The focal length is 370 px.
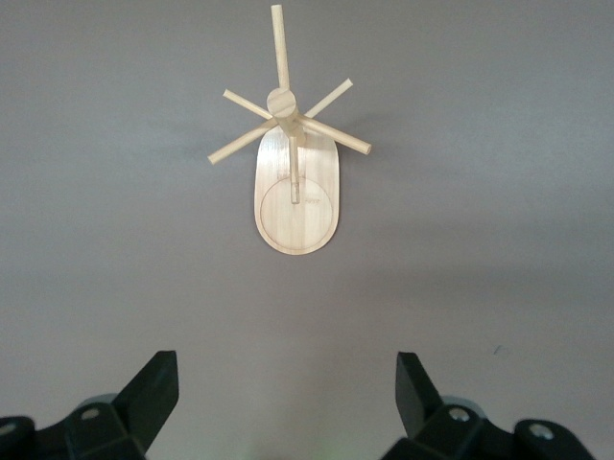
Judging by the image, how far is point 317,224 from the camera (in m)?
0.608

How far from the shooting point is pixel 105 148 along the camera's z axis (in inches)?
23.96

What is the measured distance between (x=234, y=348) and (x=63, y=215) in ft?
1.212

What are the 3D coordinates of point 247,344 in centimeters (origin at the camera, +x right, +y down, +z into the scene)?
(-10.9, 19.4, 65.3)

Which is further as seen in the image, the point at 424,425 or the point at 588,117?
the point at 588,117

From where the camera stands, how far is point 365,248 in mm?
624

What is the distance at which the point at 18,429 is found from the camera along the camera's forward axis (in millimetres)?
96

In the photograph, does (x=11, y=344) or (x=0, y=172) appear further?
(x=11, y=344)

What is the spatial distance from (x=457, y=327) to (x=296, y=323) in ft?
0.910

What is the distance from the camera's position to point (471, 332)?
64.2 centimetres

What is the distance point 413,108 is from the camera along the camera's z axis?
591 millimetres

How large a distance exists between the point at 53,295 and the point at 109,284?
105mm

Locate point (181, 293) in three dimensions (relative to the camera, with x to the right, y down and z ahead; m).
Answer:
(-0.222, 0.103, 0.642)

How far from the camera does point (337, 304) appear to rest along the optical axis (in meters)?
0.639

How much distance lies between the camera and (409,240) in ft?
2.038

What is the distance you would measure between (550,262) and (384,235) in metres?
0.285

